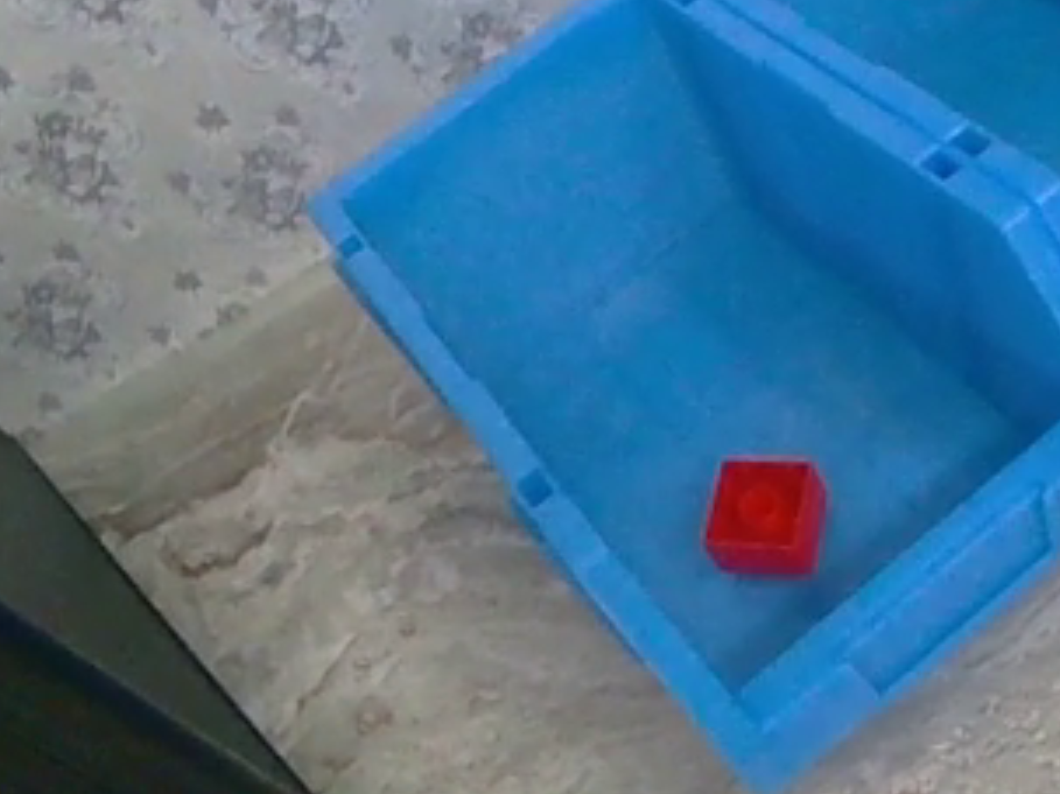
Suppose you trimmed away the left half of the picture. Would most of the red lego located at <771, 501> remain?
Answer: yes
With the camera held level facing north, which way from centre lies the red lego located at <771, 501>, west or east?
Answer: east
